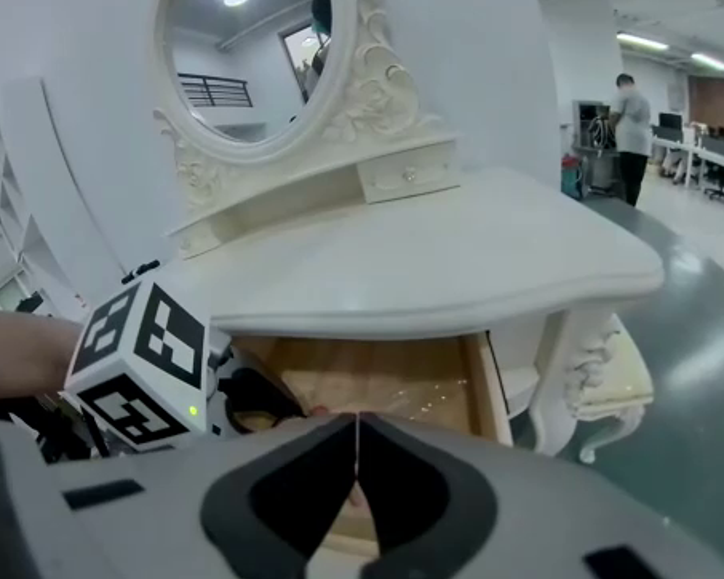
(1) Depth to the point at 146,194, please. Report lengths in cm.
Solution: 62.5 cm.
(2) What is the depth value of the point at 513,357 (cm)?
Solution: 23.1 cm.
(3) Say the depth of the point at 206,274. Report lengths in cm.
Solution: 40.2 cm.
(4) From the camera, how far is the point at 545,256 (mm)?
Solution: 163 mm.
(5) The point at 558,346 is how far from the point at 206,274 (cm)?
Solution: 53.0 cm.
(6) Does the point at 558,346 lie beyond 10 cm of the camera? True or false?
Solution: True.
